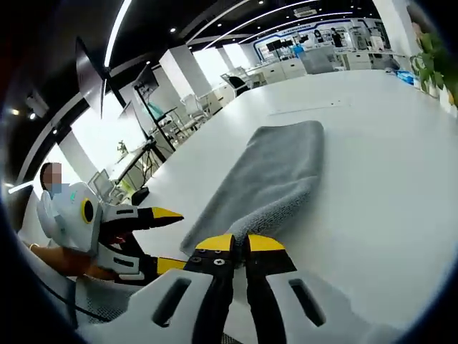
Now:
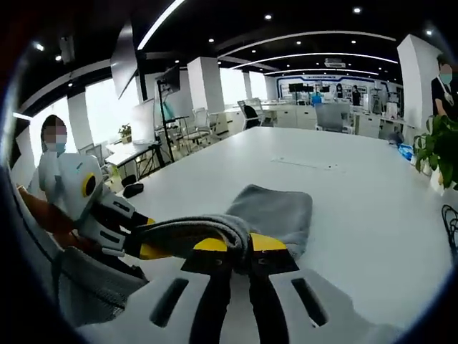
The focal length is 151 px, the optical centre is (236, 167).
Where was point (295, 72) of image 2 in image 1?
[269, 32]
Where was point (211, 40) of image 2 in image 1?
[173, 30]
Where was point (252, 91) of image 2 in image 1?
[233, 62]
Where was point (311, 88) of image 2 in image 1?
[290, 42]
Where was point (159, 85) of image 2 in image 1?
[138, 90]
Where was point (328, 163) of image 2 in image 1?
[329, 101]
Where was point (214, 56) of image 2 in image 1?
[182, 43]
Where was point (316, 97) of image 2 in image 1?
[297, 48]
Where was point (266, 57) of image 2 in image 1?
[234, 26]
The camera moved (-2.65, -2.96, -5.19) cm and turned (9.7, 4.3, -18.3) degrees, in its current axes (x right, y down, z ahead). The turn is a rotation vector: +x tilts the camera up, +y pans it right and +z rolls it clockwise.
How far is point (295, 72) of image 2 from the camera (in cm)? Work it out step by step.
In image 1: (269, 32)
Lens distortion: too large to triangulate
Estimated depth ≈ 560.4 cm
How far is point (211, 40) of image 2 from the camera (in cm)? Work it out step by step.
In image 1: (173, 30)
Lens distortion: too large to triangulate
Estimated depth ≈ 293.4 cm
